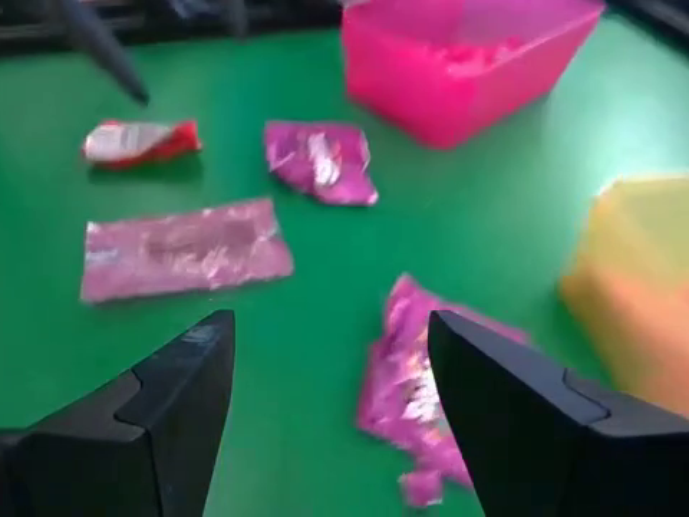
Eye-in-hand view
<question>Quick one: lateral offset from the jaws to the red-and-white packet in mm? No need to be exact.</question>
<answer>left 119 mm</answer>
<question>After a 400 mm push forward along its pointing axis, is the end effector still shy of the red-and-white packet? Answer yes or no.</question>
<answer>no</answer>
